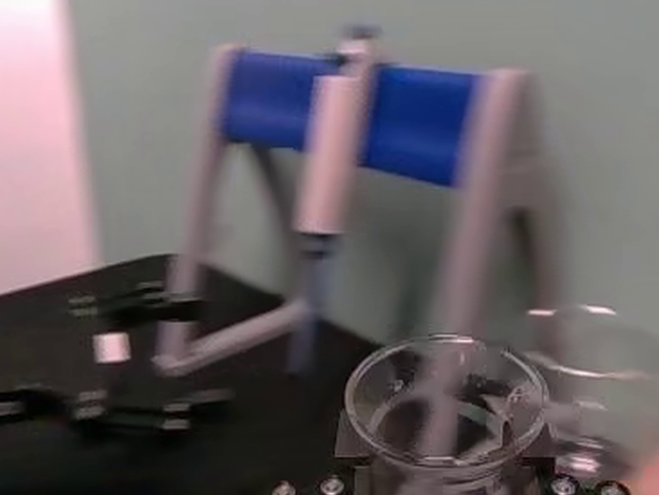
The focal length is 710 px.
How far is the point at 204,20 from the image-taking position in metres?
0.763

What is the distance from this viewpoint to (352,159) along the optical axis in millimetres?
457

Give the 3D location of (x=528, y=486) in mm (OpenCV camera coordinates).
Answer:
(41, 49, 143)

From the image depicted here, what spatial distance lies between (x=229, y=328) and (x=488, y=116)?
0.374 meters

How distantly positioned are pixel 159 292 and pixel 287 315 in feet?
0.892

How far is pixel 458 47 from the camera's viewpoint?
51.5 centimetres

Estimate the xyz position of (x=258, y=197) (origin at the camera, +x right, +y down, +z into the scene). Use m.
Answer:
(-0.074, -0.055, 0.771)

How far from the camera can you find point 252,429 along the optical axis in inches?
21.44

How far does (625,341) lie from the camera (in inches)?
17.68

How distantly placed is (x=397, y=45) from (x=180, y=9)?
33.2 cm

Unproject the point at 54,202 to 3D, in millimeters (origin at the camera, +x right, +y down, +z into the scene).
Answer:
(-403, -68, 1094)

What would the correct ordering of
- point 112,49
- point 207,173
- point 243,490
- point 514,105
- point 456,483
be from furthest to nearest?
point 112,49, point 207,173, point 243,490, point 514,105, point 456,483

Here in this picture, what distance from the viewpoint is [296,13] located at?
64.6 centimetres

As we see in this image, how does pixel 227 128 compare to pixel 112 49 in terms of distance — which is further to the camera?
pixel 112 49

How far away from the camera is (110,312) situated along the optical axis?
16.72 inches

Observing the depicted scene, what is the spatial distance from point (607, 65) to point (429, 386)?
336mm

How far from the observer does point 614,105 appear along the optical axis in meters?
0.431

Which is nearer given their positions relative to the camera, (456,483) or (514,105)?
(456,483)

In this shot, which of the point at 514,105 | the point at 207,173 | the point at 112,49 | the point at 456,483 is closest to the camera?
the point at 456,483

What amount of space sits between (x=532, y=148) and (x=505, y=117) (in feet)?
0.114

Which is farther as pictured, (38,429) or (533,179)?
(38,429)

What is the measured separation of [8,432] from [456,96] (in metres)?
0.405

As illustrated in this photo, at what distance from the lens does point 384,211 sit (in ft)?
2.047
